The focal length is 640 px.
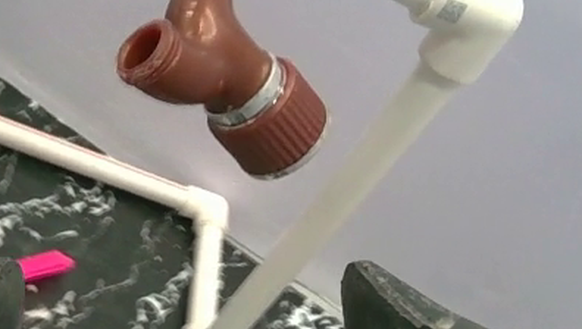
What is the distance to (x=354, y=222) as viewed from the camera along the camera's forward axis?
2.163 ft

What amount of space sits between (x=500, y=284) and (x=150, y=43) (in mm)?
555

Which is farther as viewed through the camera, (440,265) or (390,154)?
(440,265)

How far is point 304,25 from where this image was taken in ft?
1.907

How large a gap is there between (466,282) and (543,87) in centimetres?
21.3

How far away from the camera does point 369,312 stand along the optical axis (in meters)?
0.127

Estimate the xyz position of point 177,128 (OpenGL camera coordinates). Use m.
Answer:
(-0.121, 0.037, -0.661)

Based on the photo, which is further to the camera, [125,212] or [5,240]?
[125,212]

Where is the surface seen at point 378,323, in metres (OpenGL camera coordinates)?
(0.016, -0.030, -0.120)

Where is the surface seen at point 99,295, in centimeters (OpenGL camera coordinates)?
(-16.9, -11.6, -54.0)

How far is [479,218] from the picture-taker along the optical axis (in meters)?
0.624

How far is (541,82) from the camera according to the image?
552 millimetres

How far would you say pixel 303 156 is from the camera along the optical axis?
0.219 metres

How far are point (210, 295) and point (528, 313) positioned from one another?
0.318 m

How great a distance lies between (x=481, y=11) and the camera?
301mm

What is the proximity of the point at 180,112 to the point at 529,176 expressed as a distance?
0.337m

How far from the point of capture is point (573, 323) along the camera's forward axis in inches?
25.37

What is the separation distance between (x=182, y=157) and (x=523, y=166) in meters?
0.331

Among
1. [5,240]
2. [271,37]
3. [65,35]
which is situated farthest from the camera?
[65,35]

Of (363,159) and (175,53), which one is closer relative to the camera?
(175,53)

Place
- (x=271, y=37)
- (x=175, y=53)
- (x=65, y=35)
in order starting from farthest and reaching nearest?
(x=65, y=35), (x=271, y=37), (x=175, y=53)

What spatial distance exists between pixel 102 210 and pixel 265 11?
9.71 inches

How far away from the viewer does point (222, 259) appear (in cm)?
65.2
